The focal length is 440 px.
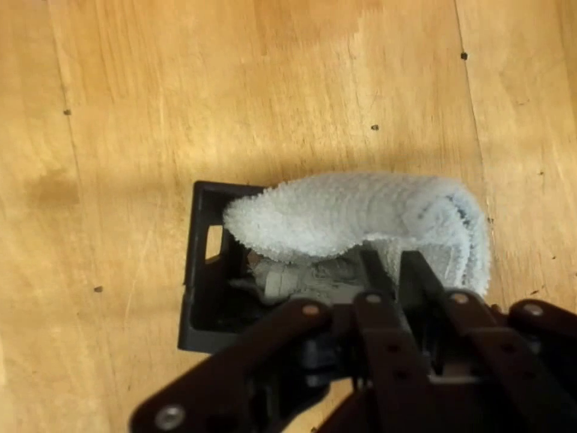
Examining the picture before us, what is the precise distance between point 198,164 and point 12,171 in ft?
0.455

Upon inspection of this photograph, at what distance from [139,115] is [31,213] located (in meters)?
0.110

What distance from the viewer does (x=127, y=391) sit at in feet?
1.127

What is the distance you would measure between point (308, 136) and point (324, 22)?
3.45 inches

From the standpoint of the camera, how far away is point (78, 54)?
0.341 meters

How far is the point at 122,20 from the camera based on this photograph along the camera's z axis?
340 millimetres

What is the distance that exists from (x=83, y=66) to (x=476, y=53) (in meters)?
0.299

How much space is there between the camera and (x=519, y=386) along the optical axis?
0.078 meters

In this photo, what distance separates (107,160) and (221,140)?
87 millimetres

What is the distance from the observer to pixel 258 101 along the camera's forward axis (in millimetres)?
338

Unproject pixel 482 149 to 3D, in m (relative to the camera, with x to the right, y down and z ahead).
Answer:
(0.150, -0.052, 0.333)

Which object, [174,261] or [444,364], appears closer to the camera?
[444,364]

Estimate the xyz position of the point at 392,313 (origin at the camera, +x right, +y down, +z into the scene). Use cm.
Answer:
(2.6, 2.4, 11.0)

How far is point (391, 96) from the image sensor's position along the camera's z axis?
335 millimetres

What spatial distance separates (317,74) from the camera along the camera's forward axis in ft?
1.104

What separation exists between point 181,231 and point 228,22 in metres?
0.163

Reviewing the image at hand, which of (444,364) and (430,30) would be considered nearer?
(444,364)

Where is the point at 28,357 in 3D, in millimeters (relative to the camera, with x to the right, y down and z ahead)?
(-196, 107, 345)

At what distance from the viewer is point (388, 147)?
335 millimetres

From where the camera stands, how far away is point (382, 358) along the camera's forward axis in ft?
0.287

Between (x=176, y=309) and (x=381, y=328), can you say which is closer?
(x=381, y=328)
